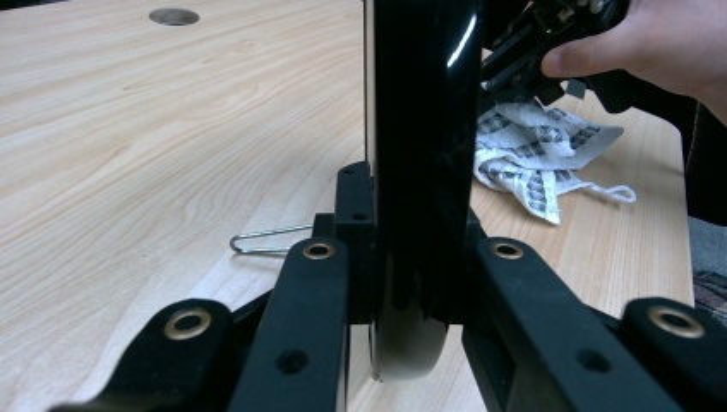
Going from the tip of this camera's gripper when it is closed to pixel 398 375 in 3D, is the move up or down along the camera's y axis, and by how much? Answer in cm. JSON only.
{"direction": "down", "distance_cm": 4.4}

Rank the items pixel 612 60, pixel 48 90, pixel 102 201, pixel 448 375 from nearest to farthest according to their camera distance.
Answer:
pixel 448 375
pixel 102 201
pixel 612 60
pixel 48 90

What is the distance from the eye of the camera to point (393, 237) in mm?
69

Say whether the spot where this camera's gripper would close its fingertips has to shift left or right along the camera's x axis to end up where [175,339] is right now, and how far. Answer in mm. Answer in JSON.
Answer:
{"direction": "left", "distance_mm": 33}

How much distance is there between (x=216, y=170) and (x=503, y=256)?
0.211 m

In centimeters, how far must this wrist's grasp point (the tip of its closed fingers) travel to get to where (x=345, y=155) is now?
17.4

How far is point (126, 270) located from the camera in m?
0.183

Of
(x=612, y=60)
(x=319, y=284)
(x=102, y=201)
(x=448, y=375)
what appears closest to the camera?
(x=319, y=284)

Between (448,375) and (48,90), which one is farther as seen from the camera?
(48,90)

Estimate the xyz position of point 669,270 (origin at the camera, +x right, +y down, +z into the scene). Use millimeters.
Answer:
(205, 43, 248)

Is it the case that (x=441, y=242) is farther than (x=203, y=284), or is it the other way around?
(x=203, y=284)

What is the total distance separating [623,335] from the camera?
0.203ft

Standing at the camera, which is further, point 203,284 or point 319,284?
point 203,284

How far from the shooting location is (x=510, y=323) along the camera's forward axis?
6.2cm

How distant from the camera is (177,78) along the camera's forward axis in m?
0.313

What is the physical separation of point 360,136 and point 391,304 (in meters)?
0.234

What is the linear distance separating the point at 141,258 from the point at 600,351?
201 millimetres

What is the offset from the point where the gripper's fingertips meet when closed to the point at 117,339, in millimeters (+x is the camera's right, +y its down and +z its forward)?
(-111, 62, 52)

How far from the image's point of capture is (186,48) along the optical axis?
0.352 meters

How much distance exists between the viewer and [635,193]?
0.305 metres

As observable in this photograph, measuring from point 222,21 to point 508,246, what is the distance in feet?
1.427

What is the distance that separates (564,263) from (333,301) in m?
0.220

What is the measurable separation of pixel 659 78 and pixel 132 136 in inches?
13.73

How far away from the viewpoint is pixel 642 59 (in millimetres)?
228

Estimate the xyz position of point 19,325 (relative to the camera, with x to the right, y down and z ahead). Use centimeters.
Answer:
(-14.6, 5.1, 15.8)

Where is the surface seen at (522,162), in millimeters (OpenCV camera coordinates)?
(123, -34, 287)

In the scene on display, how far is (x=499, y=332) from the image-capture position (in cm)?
6.6
